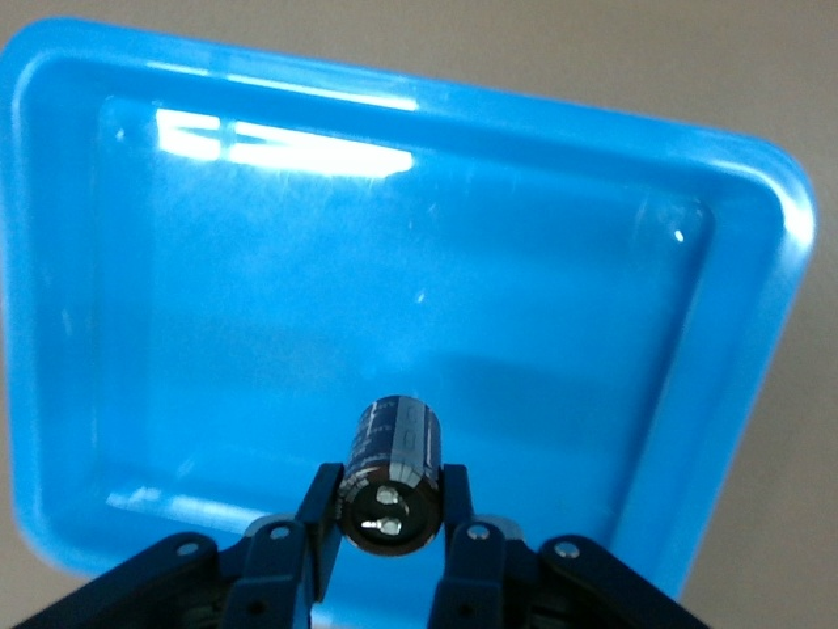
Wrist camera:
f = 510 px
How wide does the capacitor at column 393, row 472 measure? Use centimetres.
Best guess: 2.6 centimetres.
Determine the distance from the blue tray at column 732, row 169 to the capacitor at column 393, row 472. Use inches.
Estimated: 6.7 inches.
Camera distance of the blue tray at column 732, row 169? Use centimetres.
Maybe 19.3 centimetres.
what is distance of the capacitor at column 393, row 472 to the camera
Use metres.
It's about 0.130 metres away.
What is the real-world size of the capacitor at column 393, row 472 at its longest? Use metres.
0.047 metres, roughly.
